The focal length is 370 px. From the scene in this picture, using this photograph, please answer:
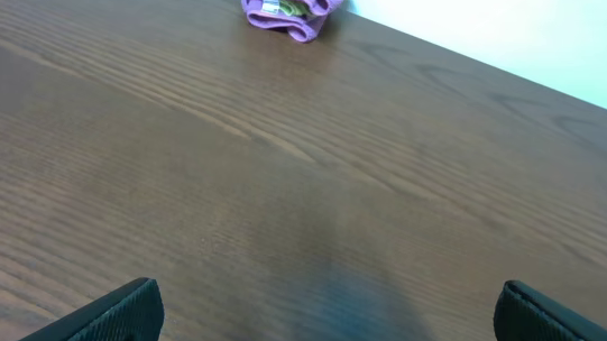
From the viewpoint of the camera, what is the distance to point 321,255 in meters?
0.261

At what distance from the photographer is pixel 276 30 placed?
475 mm

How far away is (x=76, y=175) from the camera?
0.264 metres

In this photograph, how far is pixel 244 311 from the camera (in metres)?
0.224

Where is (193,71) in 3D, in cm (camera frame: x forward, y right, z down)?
(37.7, -11.1, -10.1)

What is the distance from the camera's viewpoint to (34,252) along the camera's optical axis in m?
0.223

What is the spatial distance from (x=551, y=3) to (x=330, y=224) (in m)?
0.488

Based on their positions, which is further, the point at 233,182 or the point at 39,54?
the point at 39,54

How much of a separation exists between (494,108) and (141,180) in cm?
42.8

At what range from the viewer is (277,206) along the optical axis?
282 mm

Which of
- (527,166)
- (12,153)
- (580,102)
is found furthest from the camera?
(580,102)

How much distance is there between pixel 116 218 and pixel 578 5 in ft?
2.053

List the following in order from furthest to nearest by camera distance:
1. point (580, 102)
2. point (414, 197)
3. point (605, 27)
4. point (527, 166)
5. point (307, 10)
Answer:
point (580, 102) > point (605, 27) > point (307, 10) > point (527, 166) > point (414, 197)

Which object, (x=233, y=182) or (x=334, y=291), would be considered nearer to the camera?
(x=334, y=291)

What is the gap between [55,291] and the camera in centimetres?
21.1

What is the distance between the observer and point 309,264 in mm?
254

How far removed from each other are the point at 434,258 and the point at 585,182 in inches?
10.14

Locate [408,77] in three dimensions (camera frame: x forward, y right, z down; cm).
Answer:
(46.9, 13.8, -12.1)

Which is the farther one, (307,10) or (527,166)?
(307,10)

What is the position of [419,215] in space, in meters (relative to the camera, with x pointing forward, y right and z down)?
(0.307, 0.099, 0.039)

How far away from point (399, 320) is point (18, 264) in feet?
0.763

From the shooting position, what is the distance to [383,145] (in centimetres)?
36.1

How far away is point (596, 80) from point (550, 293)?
0.442 meters
